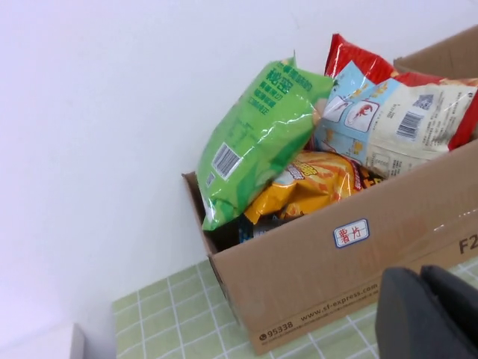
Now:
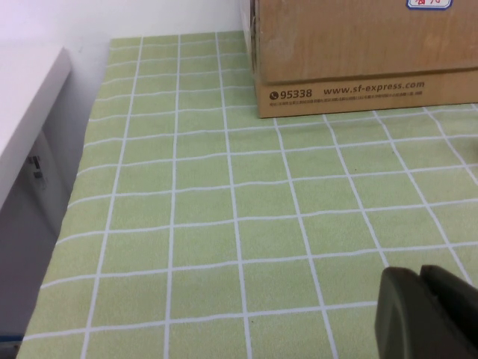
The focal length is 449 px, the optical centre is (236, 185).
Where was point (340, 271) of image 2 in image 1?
out of view
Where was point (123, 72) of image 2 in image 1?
[131, 338]
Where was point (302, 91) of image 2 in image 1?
[284, 325]
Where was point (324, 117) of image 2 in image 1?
[310, 335]
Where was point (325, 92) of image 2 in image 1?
[302, 319]
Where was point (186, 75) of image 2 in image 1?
[184, 323]
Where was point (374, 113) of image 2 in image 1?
[348, 318]
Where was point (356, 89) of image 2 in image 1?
[326, 308]
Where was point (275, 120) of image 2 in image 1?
[271, 353]
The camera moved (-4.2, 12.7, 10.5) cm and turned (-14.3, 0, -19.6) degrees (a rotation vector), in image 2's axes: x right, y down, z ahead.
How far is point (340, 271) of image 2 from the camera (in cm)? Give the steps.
Match in image 1: out of view, so can't triangulate
Depth ≈ 30.2 cm
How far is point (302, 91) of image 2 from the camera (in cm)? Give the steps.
Match in image 1: (284, 325)
Lens distortion: small
Corrected for the turn = (284, 325) rotated by (14.3, 0, 19.6) degrees = (253, 218)
Shift in y = 218 − 91 = 127 px
Pixels from centre = 218 − 185 = 33 px
Depth = (focal length × move down − pixels from centre × move ahead) / shift = (449 × 12.7 − 33 × 10.5) / 127 = (5702.3 − 346.5) / 127 = 5355.8 / 127 = 42.2 cm
